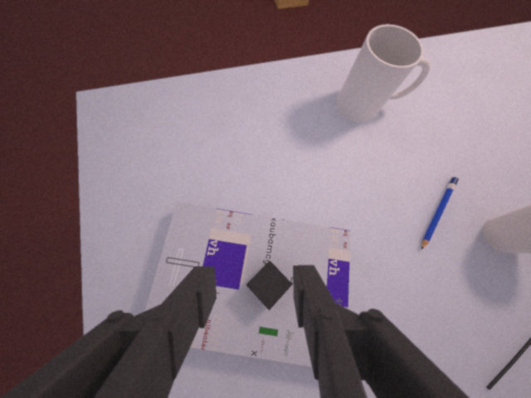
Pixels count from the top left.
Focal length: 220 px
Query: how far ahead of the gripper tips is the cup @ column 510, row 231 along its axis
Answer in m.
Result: Around 0.188 metres
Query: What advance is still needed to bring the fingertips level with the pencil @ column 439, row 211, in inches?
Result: Around 9.0 inches
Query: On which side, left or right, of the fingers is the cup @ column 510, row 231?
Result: Right
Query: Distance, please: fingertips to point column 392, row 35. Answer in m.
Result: Around 0.390 metres
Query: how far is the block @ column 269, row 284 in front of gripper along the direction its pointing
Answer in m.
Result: Around 0.124 metres
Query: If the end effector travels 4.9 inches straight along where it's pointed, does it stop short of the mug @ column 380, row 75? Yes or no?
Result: Yes
